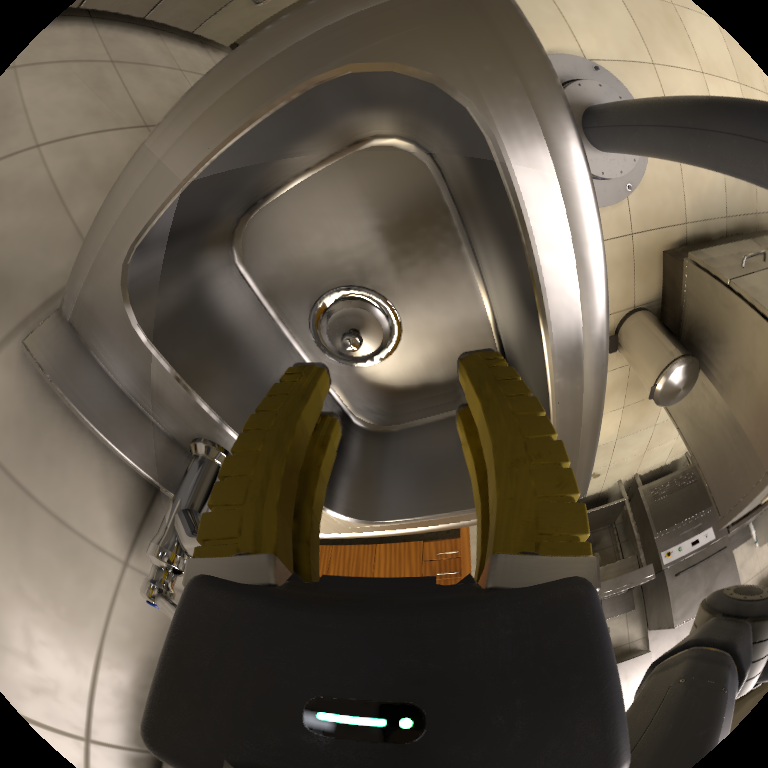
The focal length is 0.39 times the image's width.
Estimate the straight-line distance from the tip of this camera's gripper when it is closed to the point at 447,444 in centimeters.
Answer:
19.8

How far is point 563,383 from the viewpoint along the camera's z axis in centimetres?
14.7

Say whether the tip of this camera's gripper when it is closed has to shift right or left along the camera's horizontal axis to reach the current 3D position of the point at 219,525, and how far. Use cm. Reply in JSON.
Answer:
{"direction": "left", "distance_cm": 4.9}

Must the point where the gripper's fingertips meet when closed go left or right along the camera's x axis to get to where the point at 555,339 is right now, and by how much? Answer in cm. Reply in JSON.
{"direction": "right", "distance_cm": 7.9}

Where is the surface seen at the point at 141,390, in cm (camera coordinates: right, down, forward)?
(-20.0, 0.5, 18.7)

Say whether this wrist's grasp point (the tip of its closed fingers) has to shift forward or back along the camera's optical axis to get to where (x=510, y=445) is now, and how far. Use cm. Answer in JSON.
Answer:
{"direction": "back", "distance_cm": 6.7}

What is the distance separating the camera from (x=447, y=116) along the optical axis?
0.09 m

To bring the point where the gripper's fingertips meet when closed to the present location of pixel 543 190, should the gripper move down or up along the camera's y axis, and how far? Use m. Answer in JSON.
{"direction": "up", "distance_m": 0.082}

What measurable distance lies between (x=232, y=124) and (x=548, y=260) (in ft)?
0.47

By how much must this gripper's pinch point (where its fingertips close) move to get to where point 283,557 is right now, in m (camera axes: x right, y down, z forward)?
(-0.031, 0.035, -0.085)

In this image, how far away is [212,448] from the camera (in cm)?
21.7

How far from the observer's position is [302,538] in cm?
9.3

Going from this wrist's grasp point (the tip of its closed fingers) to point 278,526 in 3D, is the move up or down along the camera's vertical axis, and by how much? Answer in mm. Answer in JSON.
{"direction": "down", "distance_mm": 29}

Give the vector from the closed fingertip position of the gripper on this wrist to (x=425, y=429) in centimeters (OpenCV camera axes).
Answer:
(4.4, 4.7, 20.5)

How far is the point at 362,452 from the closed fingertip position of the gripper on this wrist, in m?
0.22

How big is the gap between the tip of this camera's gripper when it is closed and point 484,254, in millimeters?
125

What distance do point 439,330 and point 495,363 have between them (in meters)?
0.16

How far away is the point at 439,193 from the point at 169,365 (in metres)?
0.23

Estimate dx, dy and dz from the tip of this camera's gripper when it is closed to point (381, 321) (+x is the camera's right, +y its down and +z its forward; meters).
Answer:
(-0.008, -0.064, 0.118)

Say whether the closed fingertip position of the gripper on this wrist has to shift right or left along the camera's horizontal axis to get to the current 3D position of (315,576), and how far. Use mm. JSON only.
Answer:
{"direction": "left", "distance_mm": 29}
